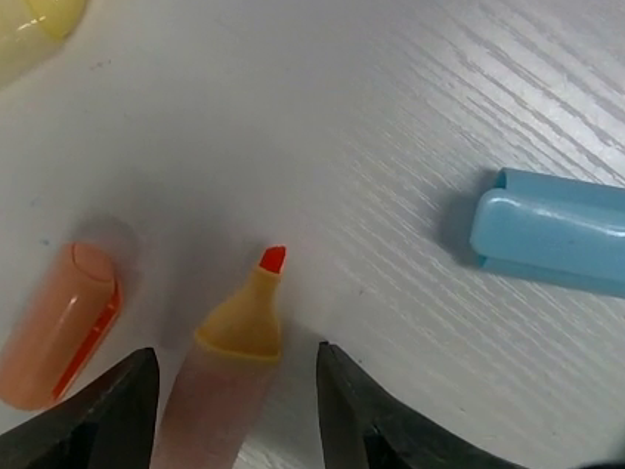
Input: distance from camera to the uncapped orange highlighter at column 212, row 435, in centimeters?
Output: Around 13.8 centimeters
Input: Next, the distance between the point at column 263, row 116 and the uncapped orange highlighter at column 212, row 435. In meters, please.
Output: Around 0.078 meters
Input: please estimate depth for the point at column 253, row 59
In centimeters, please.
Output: Around 13.9 centimeters
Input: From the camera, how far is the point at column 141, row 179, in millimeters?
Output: Around 144 millimeters
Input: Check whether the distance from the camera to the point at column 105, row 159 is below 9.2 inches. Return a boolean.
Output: True
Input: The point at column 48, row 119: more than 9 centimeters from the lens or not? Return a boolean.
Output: True
